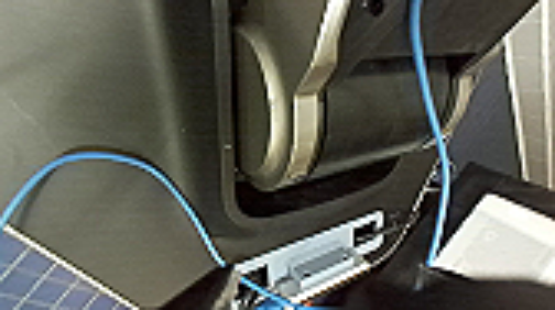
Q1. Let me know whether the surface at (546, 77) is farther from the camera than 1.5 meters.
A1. no

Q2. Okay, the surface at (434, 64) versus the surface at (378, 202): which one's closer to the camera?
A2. the surface at (434, 64)

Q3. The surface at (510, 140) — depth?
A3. ~1.348 meters

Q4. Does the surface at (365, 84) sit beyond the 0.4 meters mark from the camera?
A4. no

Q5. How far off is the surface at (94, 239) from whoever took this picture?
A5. ~0.210 meters

